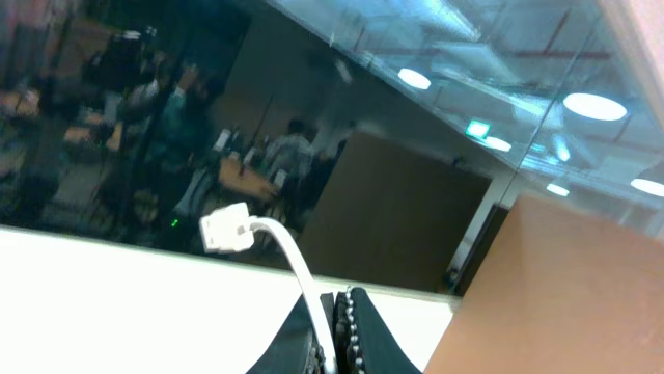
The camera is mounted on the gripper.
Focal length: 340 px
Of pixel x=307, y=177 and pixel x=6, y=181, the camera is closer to pixel x=6, y=181.
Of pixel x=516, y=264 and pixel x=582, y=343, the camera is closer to pixel x=582, y=343.
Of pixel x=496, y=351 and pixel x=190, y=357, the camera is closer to pixel x=190, y=357.
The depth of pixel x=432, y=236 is 90.6 cm.
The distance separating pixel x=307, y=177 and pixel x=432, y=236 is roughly 42.8 cm.
